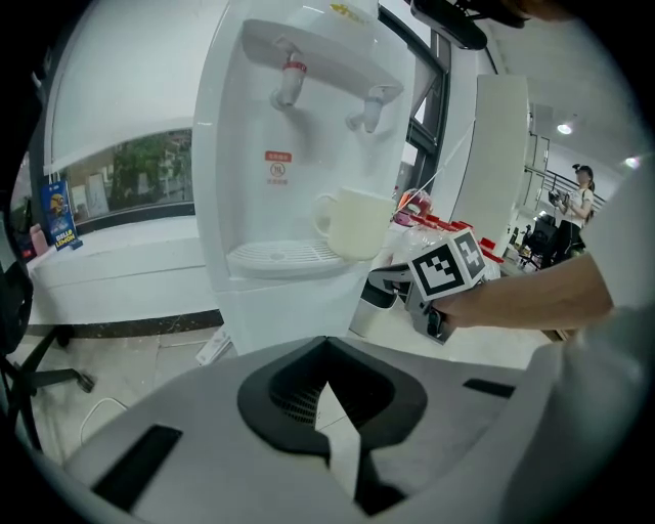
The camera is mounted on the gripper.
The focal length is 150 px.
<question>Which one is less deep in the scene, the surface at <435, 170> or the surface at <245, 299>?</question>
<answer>the surface at <245, 299></answer>
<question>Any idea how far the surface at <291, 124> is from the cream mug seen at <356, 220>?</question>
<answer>I get 15.3 centimeters.</answer>
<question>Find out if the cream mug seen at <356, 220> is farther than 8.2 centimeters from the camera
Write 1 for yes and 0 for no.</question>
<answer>1</answer>
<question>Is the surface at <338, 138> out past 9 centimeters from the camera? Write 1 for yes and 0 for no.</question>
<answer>1</answer>
